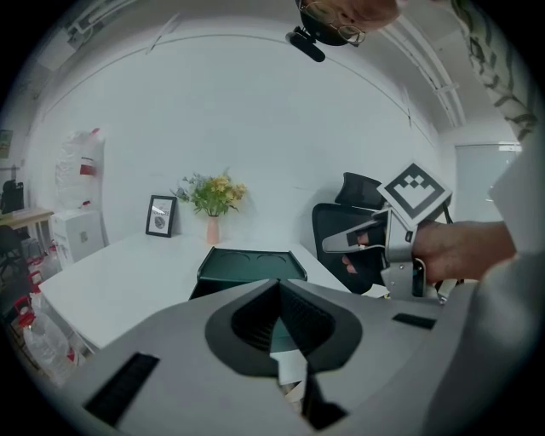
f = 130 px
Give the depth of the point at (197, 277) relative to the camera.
8.8 inches
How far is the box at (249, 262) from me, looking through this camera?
12.5 inches
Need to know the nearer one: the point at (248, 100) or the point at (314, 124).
the point at (248, 100)
